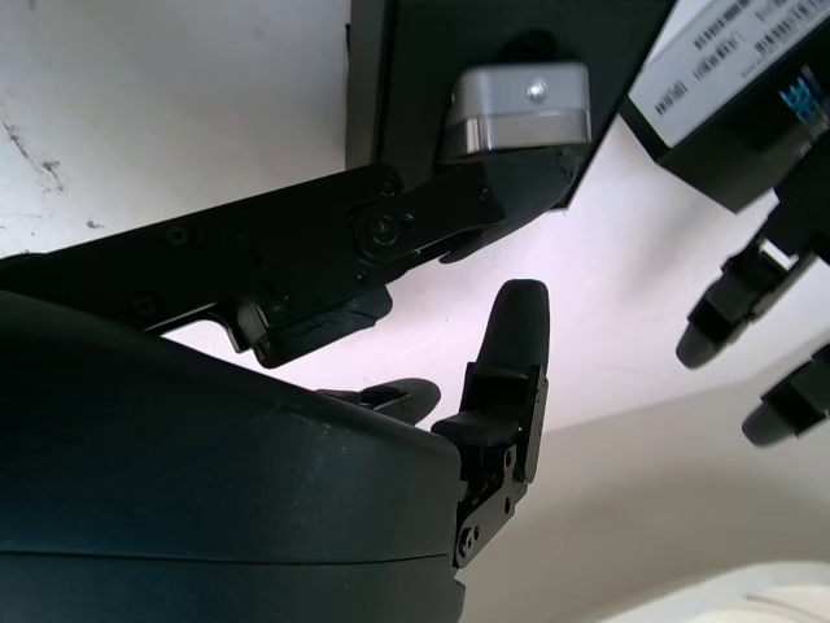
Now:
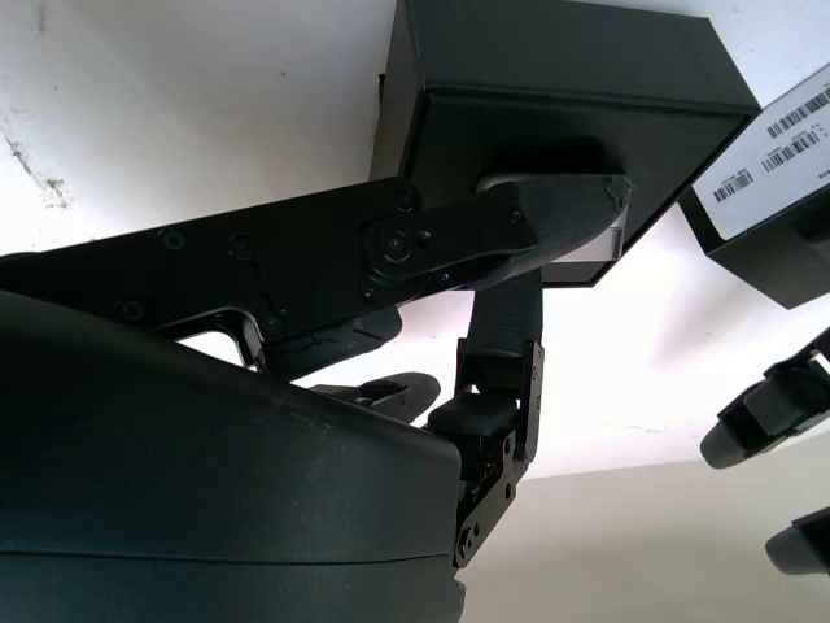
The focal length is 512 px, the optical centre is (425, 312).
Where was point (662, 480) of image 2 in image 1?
[649, 423]
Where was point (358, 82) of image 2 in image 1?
[326, 34]
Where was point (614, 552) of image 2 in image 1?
[614, 496]
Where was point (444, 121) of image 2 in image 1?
[412, 48]
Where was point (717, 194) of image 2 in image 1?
[658, 107]
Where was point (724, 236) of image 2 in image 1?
[669, 145]
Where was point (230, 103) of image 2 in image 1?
[211, 66]
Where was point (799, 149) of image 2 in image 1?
[723, 56]
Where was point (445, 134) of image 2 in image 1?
[415, 61]
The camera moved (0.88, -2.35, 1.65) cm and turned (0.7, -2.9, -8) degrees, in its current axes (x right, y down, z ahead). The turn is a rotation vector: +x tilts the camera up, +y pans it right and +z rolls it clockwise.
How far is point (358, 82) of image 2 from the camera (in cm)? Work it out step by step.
In image 1: (326, 34)
Lens distortion: small
With the camera's turn undone = (326, 34) rotated by (-0.7, 2.9, 8) degrees = (392, 35)
Parallax in y = 35 - 82 = -47 px
Pixels from centre = 35 - 312 = -277 px
Depth = (focal length * move down - pixels from centre * move ahead) / parallax = (512 * (-2.35) - (-277) * 1.65) / (-47) = (-1203.2 - (-457.05)) / (-47) = -746.15 / (-47) = 15.9 cm
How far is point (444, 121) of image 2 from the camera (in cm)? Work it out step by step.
In image 1: (412, 48)
Lens distortion: small
With the camera's turn undone = (412, 48) rotated by (-0.7, 2.9, 8) degrees = (474, 58)
Parallax in y = 58 - 121 = -63 px
Pixels from centre = 58 - 312 = -254 px
Depth = (focal length * move down - pixels from centre * move ahead) / parallax = (512 * (-2.35) - (-254) * 1.65) / (-63) = (-1203.2 - (-419.1)) / (-63) = -784.1 / (-63) = 12.4 cm
